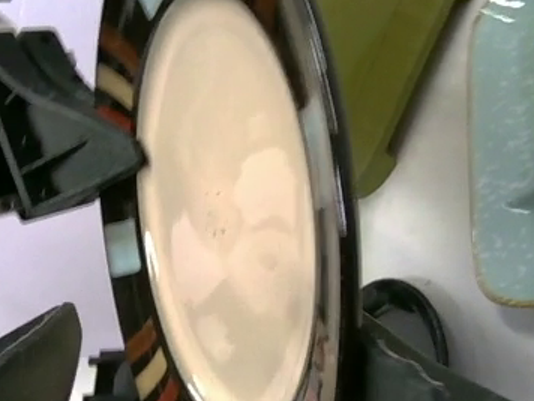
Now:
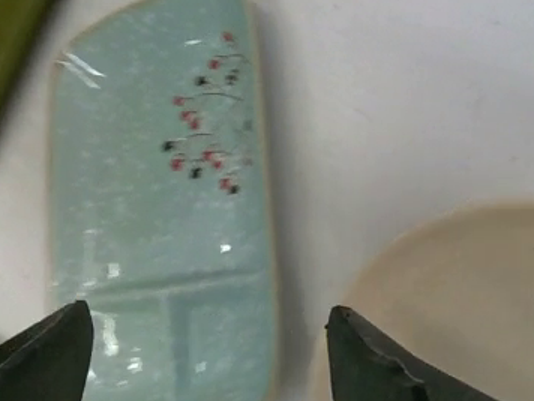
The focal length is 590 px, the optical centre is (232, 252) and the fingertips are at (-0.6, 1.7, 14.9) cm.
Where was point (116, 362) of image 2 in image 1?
out of view
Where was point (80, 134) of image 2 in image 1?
[498, 68]
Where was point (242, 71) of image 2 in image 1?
out of view
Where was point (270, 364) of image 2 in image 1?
out of view
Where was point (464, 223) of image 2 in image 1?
out of view
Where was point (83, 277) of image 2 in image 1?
[506, 180]
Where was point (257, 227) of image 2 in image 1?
out of view
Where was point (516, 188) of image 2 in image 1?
out of view
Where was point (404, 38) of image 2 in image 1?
out of view
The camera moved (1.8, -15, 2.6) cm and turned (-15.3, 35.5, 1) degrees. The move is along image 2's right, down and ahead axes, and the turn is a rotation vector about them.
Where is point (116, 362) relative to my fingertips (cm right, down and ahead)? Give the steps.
Same point in image 1: out of view, so can't triangulate
Estimated depth ≈ 30.6 cm
Right of the camera = (x − centre x) × depth / focal length = (116 − 232) × 30.6 / 590 = -6.0 cm
Down from the camera = (y − centre y) × depth / focal length = (362 − 252) × 30.6 / 590 = 5.7 cm
From the fingertips = (right, down, depth) − fingertips = (-6.0, 5.7, 30.6) − (-0.6, 1.7, 14.9) = (-5.4, 4.0, 15.7) cm
Would closing now pinch that exact spot? no
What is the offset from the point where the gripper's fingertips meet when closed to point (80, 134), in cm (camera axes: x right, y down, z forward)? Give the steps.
Same point in image 1: (498, 68)
Lens distortion: small
Without the rotation = (498, 68) rotated by (15.3, -35.5, -1) degrees = (116, -108)
Parallax in y = -108 − 134 = -242 px
Pixels from centre = -108 − 252 = -360 px
Depth = (focal length × move down − pixels from centre × move ahead) / parallax = (590 × (-15) − (-360) × 2.6) / (-242) = (-8850 − (-936)) / (-242) = -7914 / (-242) = 32.7 cm
Right of the camera = (x − centre x) × depth / focal length = (80 − 232) × 32.7 / 590 = -8.4 cm
Down from the camera = (y − centre y) × depth / focal length = (134 − 252) × 32.7 / 590 = -6.5 cm
From the fingertips = (right, down, depth) − fingertips = (-8.4, -6.5, 32.7) − (-0.6, 1.7, 14.9) = (-7.8, -8.2, 17.8) cm
Would closing now pinch that exact spot? no
